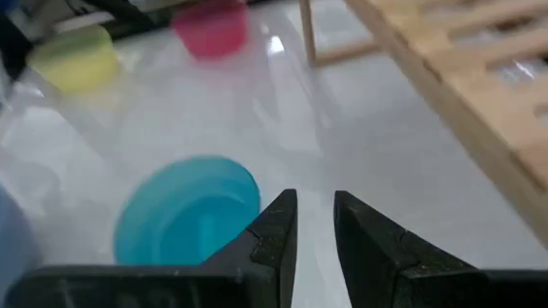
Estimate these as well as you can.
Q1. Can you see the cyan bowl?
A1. yes

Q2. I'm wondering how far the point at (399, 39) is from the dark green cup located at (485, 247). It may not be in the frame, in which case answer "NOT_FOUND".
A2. NOT_FOUND

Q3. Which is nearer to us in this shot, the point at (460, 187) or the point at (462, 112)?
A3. the point at (462, 112)

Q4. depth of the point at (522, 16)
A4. 14.4 centimeters

